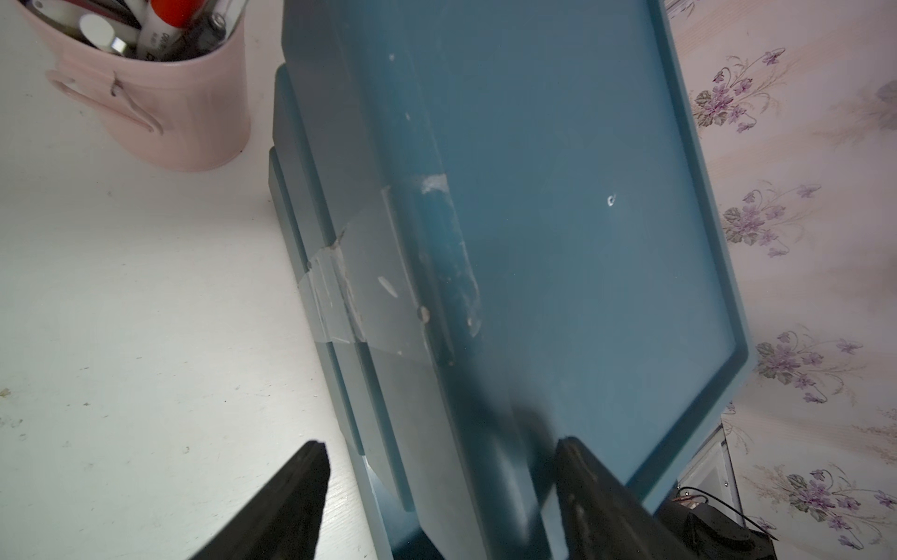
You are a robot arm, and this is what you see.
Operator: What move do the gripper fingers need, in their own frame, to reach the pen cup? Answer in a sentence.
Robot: Your fingertips get to the pen cup if you move the hand 0.15 m to the left, 0.09 m up and 0.13 m forward.
